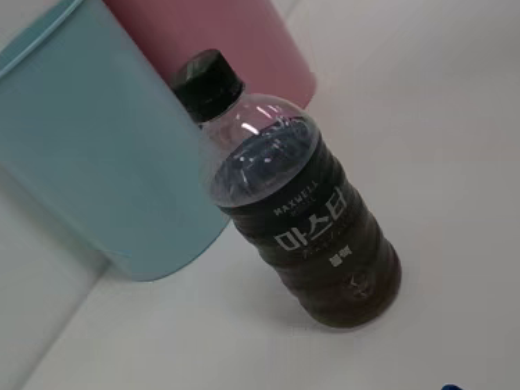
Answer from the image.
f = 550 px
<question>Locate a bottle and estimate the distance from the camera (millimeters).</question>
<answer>[298, 215], 280 mm</answer>
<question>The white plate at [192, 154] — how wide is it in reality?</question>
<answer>There isn't a white plate in this view.</answer>
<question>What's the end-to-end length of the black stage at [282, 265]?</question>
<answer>I can't see the black stage here.</answer>
